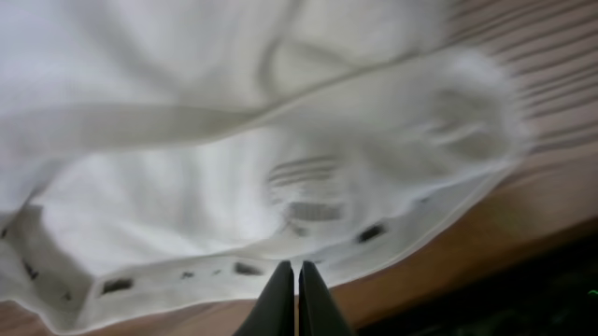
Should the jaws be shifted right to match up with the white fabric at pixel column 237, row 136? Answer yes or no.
No
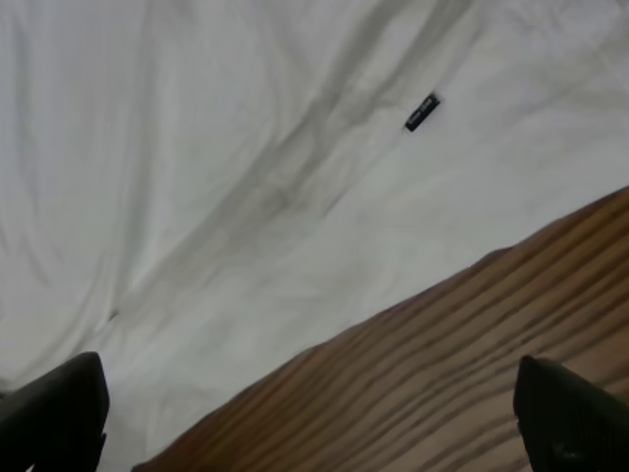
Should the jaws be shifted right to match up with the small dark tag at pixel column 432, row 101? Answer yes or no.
Yes
